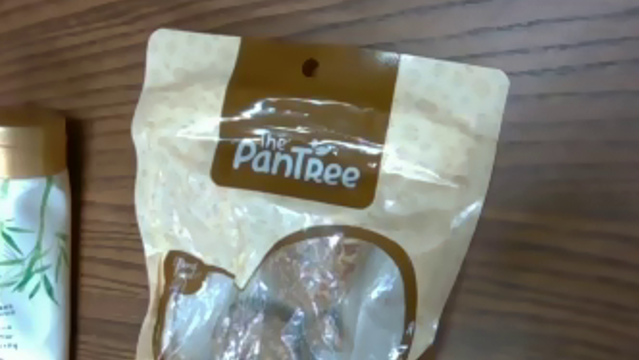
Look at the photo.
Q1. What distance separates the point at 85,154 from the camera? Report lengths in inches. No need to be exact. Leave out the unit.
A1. 13

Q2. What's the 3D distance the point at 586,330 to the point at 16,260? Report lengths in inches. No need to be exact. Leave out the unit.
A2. 10

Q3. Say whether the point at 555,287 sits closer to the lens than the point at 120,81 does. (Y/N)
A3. Y

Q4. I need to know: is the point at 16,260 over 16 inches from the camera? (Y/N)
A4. N

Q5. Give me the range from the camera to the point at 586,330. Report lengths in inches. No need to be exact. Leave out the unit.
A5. 10

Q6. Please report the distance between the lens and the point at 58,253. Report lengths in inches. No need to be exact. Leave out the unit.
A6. 12

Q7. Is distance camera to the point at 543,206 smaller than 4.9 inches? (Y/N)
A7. N

